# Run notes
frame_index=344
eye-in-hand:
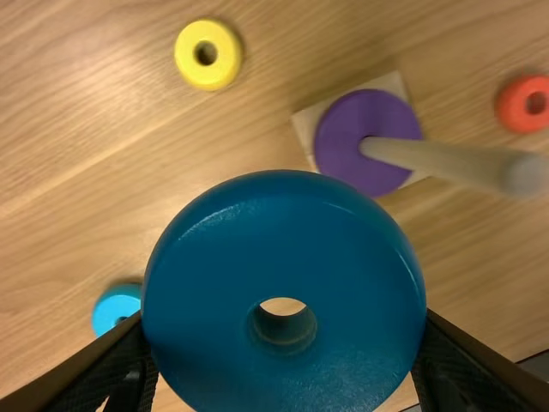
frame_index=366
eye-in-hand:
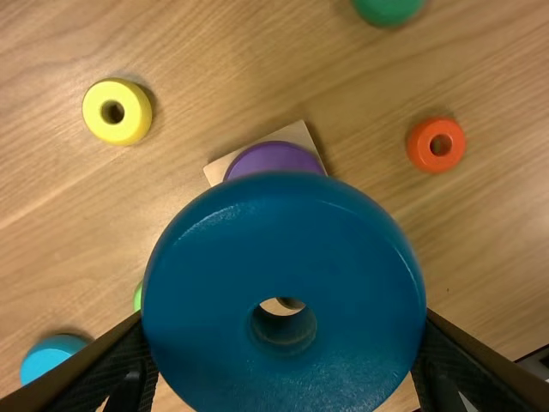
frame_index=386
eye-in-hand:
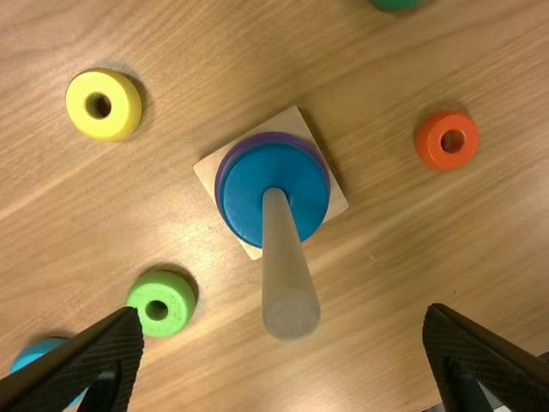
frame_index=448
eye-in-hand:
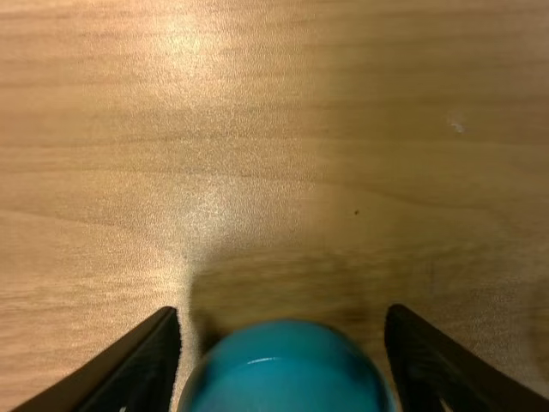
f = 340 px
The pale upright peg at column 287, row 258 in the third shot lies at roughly 10.9 cm from the camera.
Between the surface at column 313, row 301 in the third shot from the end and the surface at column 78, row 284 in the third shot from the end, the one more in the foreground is the surface at column 313, row 301 in the third shot from the end.
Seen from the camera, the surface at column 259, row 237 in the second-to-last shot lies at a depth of 20.9 cm.
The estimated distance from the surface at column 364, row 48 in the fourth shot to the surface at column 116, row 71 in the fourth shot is 7.2 cm.
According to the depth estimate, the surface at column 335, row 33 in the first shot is 25.2 cm from the camera.
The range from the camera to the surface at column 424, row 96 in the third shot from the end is 26.6 cm.
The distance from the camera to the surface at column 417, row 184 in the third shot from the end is 28.1 cm.
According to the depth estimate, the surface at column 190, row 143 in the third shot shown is 24.9 cm from the camera.
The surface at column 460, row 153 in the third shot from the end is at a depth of 25.6 cm.
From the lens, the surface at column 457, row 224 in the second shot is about 28.9 cm away.
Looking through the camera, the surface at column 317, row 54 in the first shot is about 25.5 cm away.
